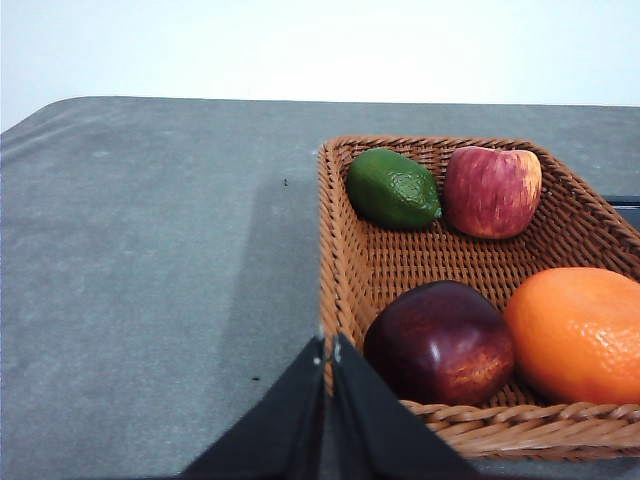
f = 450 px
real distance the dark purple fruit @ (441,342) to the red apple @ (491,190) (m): 0.167
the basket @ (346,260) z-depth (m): 0.254
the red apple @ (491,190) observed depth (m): 0.325
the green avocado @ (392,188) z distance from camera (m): 0.345
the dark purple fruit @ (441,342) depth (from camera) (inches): 7.7
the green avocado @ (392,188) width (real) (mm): 57
